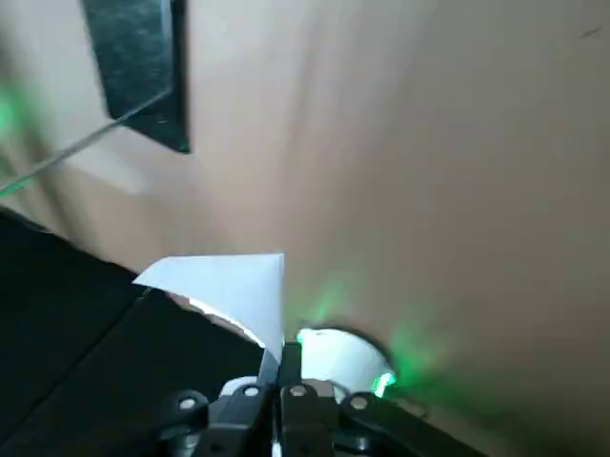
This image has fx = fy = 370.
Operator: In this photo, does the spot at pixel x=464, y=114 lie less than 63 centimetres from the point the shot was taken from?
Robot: yes
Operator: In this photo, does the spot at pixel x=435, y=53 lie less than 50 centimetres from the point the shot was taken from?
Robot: yes
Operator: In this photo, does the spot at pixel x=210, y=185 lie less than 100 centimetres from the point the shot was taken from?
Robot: yes
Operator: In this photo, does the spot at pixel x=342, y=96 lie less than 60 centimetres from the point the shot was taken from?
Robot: yes
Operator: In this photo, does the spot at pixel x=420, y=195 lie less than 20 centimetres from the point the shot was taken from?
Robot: no
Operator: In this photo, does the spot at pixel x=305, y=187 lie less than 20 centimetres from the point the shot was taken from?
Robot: no
